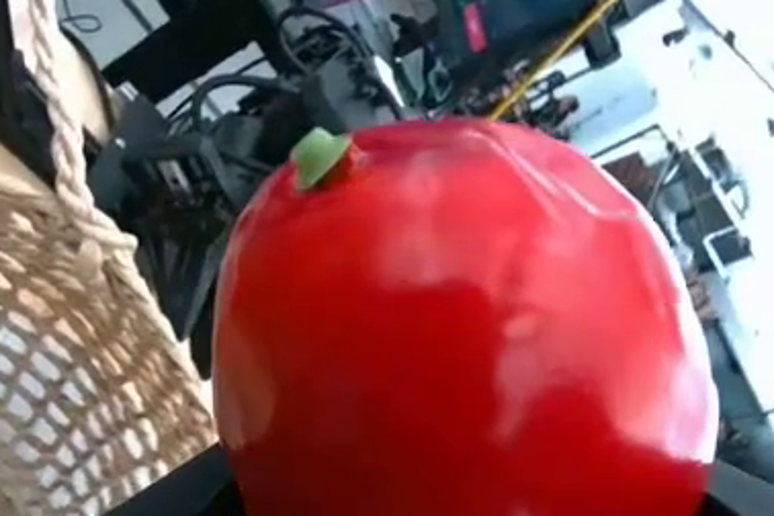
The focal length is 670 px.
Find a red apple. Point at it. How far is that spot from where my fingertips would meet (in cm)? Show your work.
Where the fingertips would meet: pixel (450, 445), depth ≈ 10.9 cm
Red apple: pixel (465, 349), depth ≈ 6.5 cm
Ahead = object depth - fingertip depth = 6.5 - 10.9 = -4.4 cm
Right of the fingertips ≈ -0.3 cm
Down from the fingertips ≈ -1.7 cm
Distance = sqrt(ahead^2 + right^2 + down^2) = sqrt((-4.4)^2 + (-0.3)^2 + (-1.7)^2) = 4.7 cm
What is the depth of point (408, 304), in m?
0.07
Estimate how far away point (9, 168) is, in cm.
53.5
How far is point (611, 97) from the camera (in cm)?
523.1
